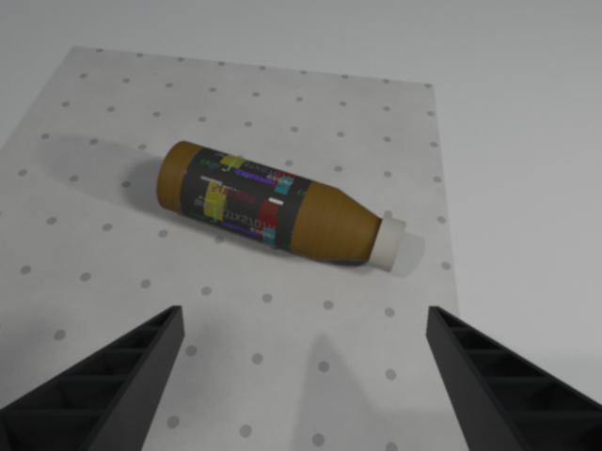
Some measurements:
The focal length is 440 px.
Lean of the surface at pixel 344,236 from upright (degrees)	42
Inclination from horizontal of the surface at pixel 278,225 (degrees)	58
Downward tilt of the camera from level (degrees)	55
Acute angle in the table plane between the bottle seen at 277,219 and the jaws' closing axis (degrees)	20
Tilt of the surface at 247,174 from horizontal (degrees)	2
